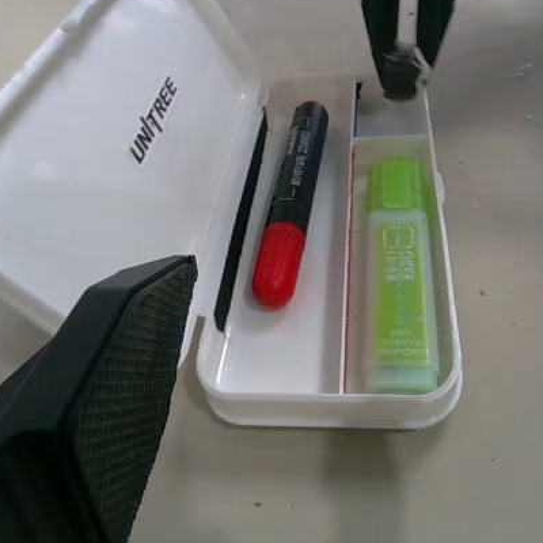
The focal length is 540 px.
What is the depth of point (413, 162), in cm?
23.2
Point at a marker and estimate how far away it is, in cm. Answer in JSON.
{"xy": [285, 207], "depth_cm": 21.9}
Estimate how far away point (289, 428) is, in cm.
17.0
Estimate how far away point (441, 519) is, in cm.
14.7
